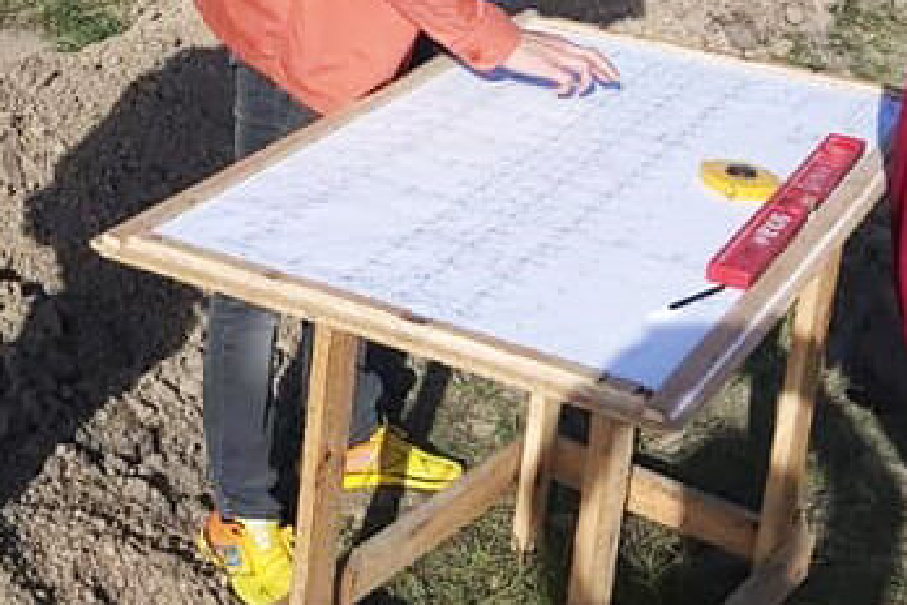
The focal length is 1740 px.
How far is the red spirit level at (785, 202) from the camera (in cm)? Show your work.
Edges: (853, 136), (719, 289)
True span ≈ 30.0 cm
Span in pixels = √((853 - 719)² + (289 - 136)²) = 203 px
Distance from the camera = focal length · true span / span in pixels = 1740 · 30.0 / 203 = 257.1 cm
